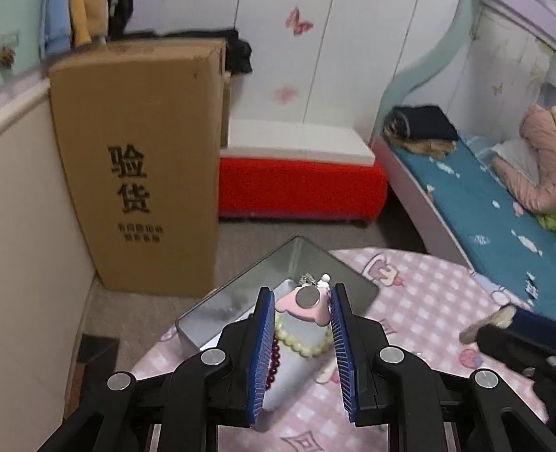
nearer to lens (the point at x=324, y=162 / the pink charm located at x=304, y=305): pink charm located at x=304, y=305
direct distance the point at x=324, y=162–the pink charm located at x=304, y=305 (centimetres): 119.1
range the point at x=146, y=145 to the point at x=273, y=102 (centimetres): 84.3
the red bench located at x=300, y=186 depth estimate (centimetres): 128.8
camera depth of the point at x=525, y=153 (centimetres): 115.0
estimated 3D distance, the red bench located at x=300, y=186 to the point at x=163, y=304 (centimetres): 72.5
camera range to the point at x=146, y=145 (centimetres): 71.4
